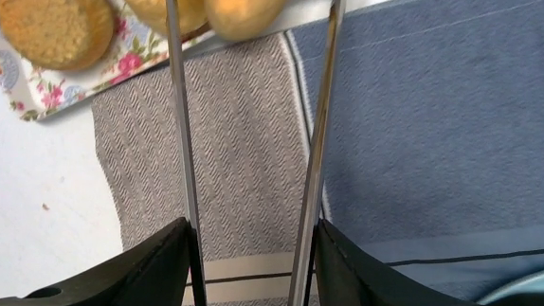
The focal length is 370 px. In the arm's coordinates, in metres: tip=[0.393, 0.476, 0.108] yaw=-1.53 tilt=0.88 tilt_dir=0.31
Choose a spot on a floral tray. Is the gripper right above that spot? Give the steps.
Floral tray: at (37, 92)
Going straight down, the gripper lands at: (299, 207)
Gap right in the image ≈ -0.206 m
Gap up in the image ≈ 0.080 m
Image right, in the arm's axes = (cos(yaw), sin(yaw)) = (cos(-1.53), sin(-1.53)) = (0.041, -0.999)
Image up, in the arm's axes = (-sin(yaw), cos(yaw)) = (0.999, 0.041)
Move = gap right · image right + gap up · image up = -0.206 · (0.041, -0.999) + 0.080 · (0.999, 0.041) = (0.071, 0.209) m
Target = tip + move = (0.393, 0.476) + (0.071, 0.209) = (0.464, 0.685) m
Length of the move = √(0.071² + 0.209²) = 0.221 m
Lined up (within 0.02 m)? 0.221 ≥ 0.02, so no
